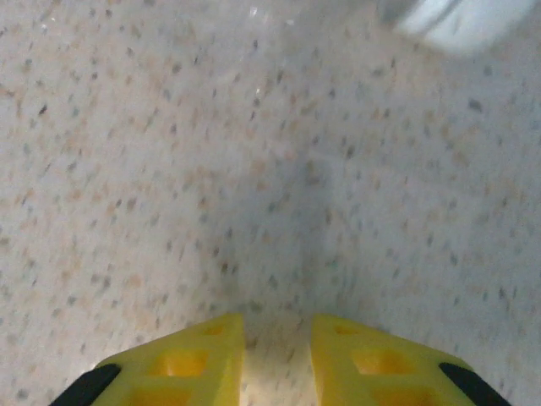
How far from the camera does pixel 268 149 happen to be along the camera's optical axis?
0.094 m

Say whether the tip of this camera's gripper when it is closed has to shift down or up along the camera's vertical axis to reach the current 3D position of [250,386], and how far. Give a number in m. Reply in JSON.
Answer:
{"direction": "down", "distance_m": 0.019}

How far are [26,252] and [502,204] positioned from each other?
0.456 feet

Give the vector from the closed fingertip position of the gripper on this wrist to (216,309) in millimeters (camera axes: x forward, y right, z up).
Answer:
(3, -17, 4)

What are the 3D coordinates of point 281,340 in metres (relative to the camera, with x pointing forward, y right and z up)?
(0.096, 0.003, -0.039)

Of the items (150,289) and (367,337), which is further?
(150,289)

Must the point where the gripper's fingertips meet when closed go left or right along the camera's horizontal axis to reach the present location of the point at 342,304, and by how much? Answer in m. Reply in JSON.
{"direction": "right", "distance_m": 0.019}

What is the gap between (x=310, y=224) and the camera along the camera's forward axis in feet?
0.310

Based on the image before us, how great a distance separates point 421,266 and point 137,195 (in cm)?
8.4

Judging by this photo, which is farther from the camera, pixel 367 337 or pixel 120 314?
pixel 120 314

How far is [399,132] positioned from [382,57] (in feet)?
0.071

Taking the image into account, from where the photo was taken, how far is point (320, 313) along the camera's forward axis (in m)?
0.088

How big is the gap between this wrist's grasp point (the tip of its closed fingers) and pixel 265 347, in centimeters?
0.8

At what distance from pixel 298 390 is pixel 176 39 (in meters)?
0.108

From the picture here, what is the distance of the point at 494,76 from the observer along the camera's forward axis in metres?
0.092

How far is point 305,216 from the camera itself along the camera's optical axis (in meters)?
0.094

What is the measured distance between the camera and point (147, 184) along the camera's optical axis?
95mm

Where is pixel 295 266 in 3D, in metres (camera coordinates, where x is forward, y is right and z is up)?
(0.095, 0.007, -0.017)

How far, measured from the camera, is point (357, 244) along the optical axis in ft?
0.310

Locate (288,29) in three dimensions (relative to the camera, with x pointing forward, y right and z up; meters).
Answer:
(0.092, 0.005, 0.050)

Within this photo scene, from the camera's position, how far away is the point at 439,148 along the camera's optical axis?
93 mm

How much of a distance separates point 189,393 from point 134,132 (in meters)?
0.071

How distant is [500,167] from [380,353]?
63 millimetres

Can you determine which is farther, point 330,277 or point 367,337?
point 330,277

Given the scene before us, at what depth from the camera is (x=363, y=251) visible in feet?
0.310
